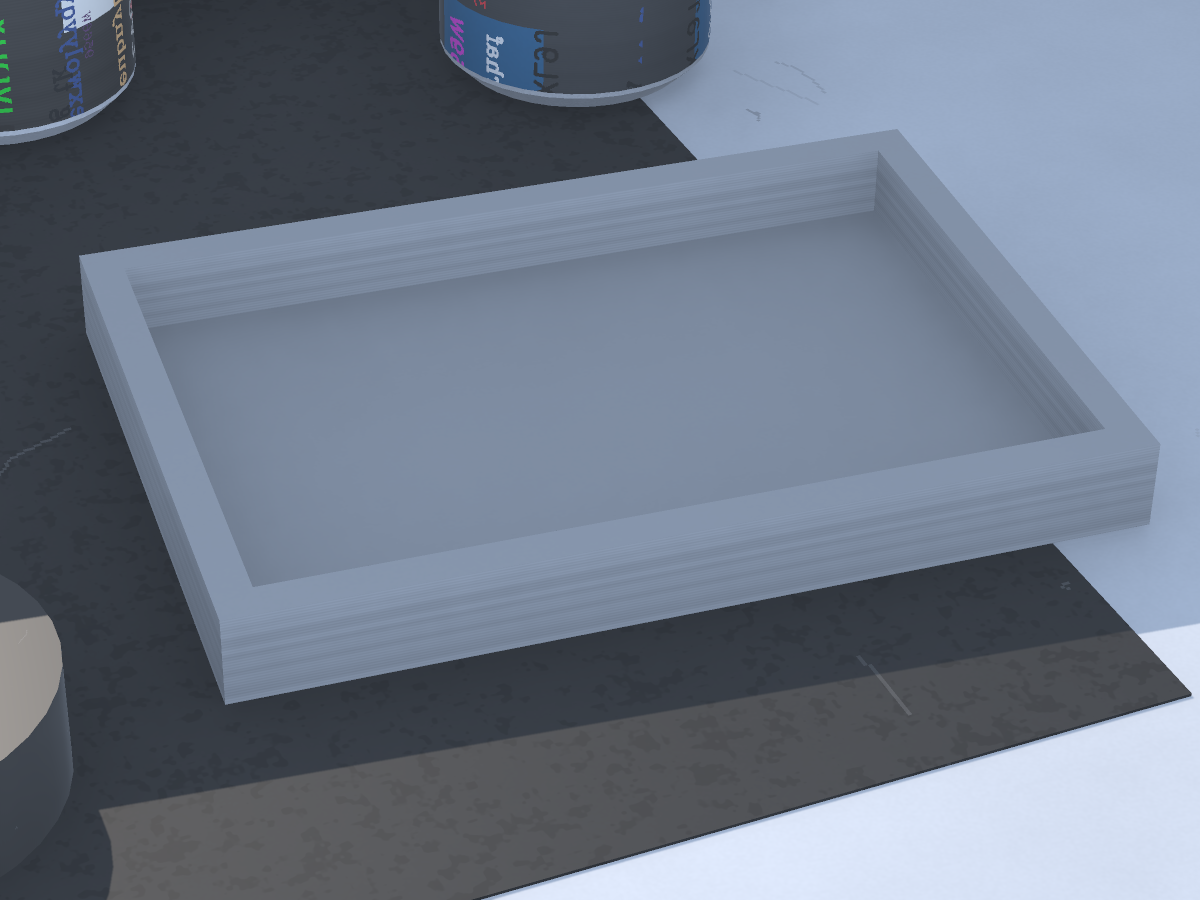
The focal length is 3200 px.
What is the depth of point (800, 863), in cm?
43.8
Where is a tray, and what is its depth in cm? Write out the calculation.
Position in the image: (594, 408)
Opposite edges: (142, 482), (1044, 306)
Span in the image = √((1044 − 142)² + (482 − 306)²) = 919 px
True span ≈ 15.0 cm
Distance = focal length × true span / span in the image = 3200 × 15.0 / 919 = 52.2 cm
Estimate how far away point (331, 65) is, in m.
0.625
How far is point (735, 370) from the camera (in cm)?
53.3
